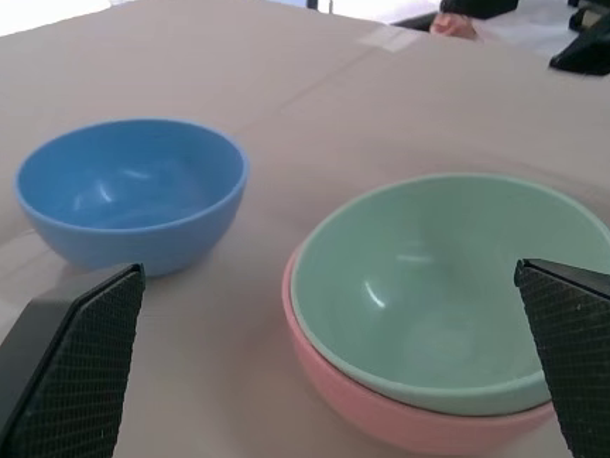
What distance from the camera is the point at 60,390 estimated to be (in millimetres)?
66

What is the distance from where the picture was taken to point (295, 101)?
1.829 ft

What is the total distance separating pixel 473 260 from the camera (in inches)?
11.49

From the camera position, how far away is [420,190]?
29.1 cm

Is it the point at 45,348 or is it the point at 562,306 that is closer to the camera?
the point at 45,348

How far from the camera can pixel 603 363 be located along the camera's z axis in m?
0.078

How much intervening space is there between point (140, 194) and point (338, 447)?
0.728ft

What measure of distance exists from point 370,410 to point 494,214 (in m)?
0.129

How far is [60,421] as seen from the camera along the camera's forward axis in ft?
0.213

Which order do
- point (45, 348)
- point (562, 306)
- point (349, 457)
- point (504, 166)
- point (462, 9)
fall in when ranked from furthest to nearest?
point (504, 166) > point (462, 9) > point (349, 457) > point (562, 306) > point (45, 348)

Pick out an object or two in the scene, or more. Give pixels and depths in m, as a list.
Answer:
- pink bowl (422, 416): 0.194 m

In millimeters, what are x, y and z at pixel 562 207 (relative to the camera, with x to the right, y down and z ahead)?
(120, -10, 262)

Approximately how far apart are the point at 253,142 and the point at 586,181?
274mm

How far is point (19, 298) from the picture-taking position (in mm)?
312

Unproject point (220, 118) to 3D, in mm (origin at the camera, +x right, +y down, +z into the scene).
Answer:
(-78, -104, 517)

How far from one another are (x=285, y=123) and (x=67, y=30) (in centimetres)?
41.6

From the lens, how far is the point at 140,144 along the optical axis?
1.270 ft
